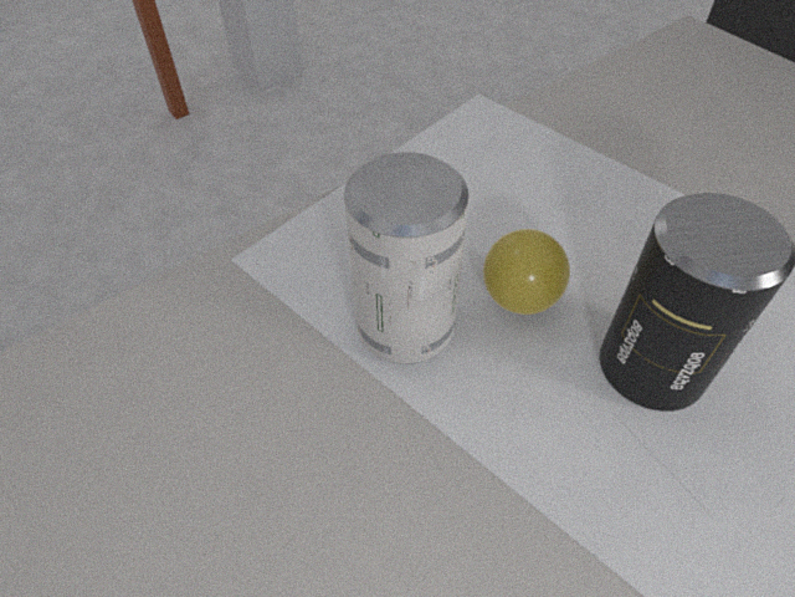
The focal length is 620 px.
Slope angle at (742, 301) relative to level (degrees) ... 90
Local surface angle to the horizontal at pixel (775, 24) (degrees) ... 90
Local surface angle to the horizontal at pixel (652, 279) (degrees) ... 90
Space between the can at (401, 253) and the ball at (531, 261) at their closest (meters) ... 0.02
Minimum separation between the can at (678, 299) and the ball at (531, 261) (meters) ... 0.03
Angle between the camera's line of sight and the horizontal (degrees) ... 51
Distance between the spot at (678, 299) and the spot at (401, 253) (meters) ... 0.14
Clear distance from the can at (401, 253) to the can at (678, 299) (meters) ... 0.09
